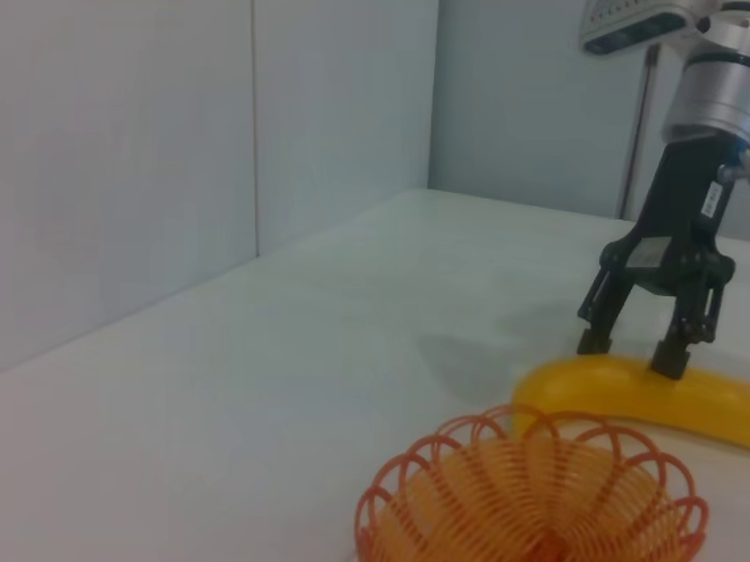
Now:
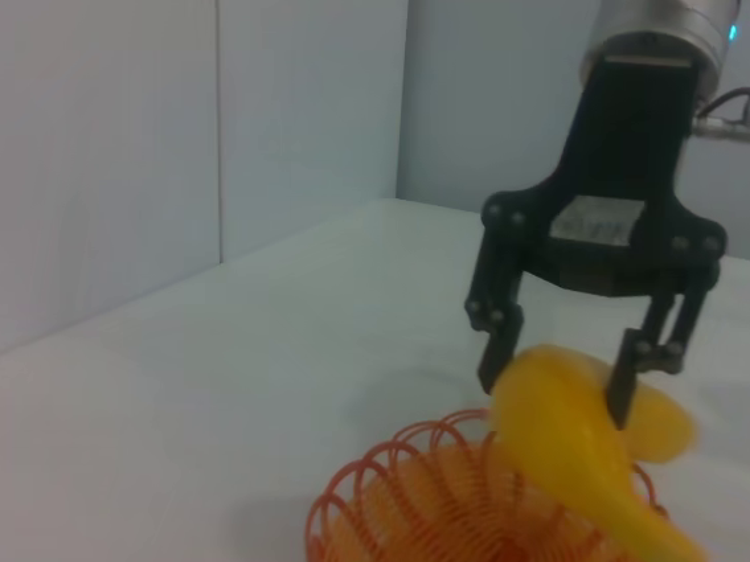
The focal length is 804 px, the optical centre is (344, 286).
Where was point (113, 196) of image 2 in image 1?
[155, 195]
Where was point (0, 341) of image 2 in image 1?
[51, 338]
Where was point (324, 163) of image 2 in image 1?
[357, 156]
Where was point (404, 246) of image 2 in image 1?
[437, 238]
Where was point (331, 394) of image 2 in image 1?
[370, 387]
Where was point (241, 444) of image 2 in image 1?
[285, 437]
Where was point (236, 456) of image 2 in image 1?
[281, 449]
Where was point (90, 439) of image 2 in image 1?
[141, 432]
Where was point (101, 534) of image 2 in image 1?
[156, 525]
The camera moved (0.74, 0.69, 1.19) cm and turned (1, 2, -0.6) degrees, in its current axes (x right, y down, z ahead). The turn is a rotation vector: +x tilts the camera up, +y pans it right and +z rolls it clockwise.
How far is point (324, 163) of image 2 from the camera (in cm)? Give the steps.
Same point in image 1: (357, 156)
Lens distortion: small
With the camera's turn undone = (357, 156) rotated by (-1, -2, 0.6) degrees = (330, 170)
Shift in y = 170 - 163 = 7 px, too small to triangulate
Depth by eye: about 88.5 cm
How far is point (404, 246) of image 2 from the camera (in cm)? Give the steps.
Same point in image 1: (437, 238)
Lens distortion: small
With the camera's turn undone = (437, 238) rotated by (-1, -2, 0.6) degrees = (409, 253)
Shift in y = 253 - 246 = 7 px, too small to triangulate
Depth by eye: about 86.5 cm
